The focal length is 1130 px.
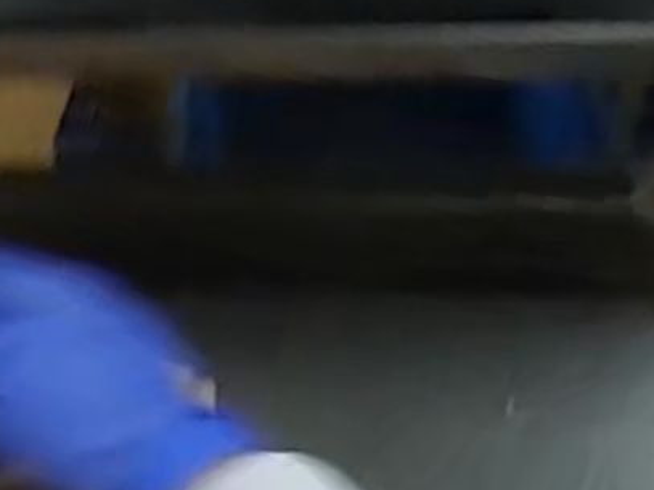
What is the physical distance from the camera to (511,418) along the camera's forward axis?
1.922 feet

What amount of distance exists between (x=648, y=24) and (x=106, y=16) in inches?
8.92

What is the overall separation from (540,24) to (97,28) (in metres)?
0.19

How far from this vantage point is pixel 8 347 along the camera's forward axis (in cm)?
33.3

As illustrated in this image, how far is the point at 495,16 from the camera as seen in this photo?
46.3 centimetres

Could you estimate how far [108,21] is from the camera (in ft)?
1.58

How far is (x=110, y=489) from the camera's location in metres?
0.33

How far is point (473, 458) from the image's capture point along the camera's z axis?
1.879 feet

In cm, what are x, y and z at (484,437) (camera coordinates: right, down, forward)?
(8.1, 9.9, 58.0)

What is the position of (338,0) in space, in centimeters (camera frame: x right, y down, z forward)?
(0.5, -10.3, 47.2)

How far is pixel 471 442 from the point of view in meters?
0.58

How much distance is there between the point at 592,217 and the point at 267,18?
0.24 m

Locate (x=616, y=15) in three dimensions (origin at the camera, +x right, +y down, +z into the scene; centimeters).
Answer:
(11.7, -9.3, 45.3)

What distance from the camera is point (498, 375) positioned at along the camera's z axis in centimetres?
61.1

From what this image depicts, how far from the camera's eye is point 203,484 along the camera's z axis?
12.67 inches

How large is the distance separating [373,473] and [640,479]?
0.433 feet
